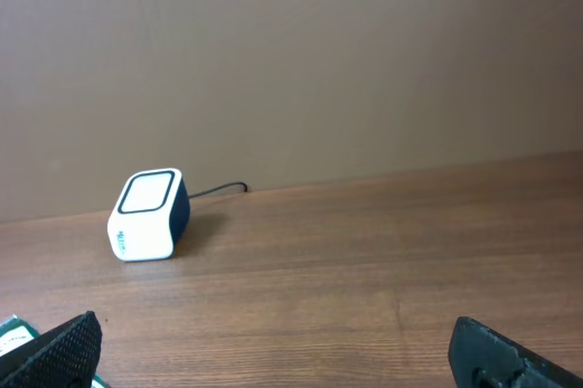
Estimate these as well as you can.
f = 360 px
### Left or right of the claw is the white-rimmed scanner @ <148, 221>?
left

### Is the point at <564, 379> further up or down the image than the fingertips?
down

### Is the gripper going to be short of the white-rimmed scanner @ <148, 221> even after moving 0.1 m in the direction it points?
yes

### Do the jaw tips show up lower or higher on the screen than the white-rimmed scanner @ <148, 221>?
lower

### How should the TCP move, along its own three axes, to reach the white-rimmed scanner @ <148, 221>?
0.169 m to the left, 0.152 m down and 0.347 m forward

